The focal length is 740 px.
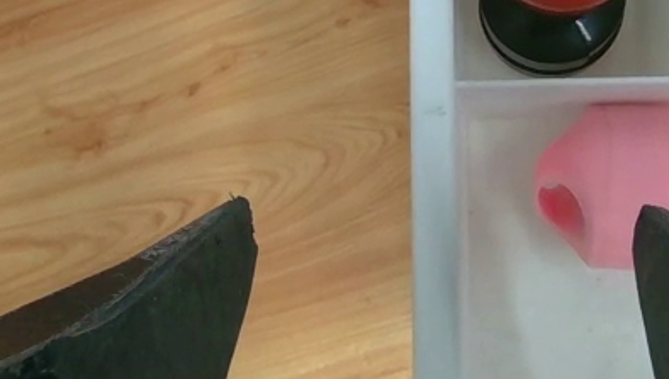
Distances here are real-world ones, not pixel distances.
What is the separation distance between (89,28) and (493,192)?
335 millimetres

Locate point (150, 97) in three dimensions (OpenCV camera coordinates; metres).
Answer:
(-0.107, -0.055, 0.453)

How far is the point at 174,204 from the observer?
44.8cm

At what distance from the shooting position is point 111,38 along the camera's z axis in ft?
1.509

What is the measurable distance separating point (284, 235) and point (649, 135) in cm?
29.2

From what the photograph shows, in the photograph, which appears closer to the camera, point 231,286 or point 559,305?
point 231,286

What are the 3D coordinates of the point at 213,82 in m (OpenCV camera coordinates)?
(-0.070, -0.064, 0.446)

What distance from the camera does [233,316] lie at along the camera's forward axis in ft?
0.464

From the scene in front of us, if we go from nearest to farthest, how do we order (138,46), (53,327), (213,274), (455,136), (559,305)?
(53,327) < (213,274) < (455,136) < (559,305) < (138,46)

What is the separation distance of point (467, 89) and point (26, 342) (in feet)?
0.344

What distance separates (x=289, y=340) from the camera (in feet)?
1.411

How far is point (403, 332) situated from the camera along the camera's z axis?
0.418 m

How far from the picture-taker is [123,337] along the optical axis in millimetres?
95

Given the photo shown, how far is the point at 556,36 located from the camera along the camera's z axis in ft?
0.593

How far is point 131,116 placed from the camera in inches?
17.93

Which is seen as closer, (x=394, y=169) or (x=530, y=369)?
(x=530, y=369)

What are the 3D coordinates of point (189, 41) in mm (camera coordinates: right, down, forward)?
(-85, -89, 450)

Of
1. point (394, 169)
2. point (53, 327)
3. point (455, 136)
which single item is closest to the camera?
point (53, 327)

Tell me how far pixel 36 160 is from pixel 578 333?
1.194 feet

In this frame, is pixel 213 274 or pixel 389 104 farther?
pixel 389 104

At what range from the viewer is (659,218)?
12.8 centimetres

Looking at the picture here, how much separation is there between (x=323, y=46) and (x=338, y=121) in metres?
0.045
